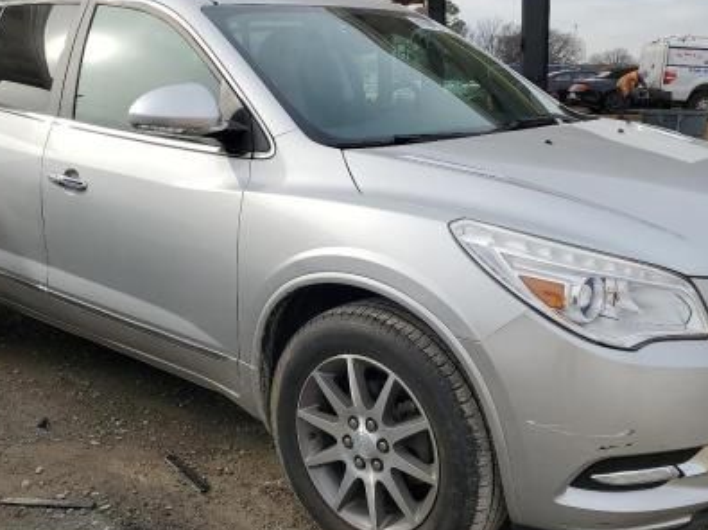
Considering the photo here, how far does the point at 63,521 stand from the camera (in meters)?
3.16

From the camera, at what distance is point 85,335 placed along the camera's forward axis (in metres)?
3.97

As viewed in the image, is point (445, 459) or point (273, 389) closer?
point (445, 459)

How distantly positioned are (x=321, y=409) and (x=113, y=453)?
1.16 meters

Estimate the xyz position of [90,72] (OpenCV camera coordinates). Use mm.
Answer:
(-1050, -767, 3789)

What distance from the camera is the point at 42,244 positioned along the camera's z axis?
3.90 metres

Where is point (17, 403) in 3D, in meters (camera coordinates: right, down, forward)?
(-1.51, 0.62, 4.20)

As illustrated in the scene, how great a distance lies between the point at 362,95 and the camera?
3455 millimetres

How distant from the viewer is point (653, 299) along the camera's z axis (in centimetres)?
247

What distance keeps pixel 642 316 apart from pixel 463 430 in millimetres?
550

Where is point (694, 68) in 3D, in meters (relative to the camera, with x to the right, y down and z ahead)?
(8.61, -4.96, 24.59)

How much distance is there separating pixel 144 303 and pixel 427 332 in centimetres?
130

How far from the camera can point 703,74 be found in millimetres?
24641

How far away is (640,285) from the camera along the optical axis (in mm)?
2467

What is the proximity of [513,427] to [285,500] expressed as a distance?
1.15 m

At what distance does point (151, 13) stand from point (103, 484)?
5.83 feet

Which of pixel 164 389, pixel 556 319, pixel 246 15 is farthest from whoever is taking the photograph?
pixel 164 389

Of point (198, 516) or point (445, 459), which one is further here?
point (198, 516)

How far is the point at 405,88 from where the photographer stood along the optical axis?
3.58 meters

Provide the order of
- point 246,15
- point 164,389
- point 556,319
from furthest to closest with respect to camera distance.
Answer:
point 164,389 > point 246,15 > point 556,319

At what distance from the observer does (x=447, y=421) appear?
8.42 ft

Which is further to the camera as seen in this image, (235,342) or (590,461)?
(235,342)

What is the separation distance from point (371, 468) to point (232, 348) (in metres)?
0.69
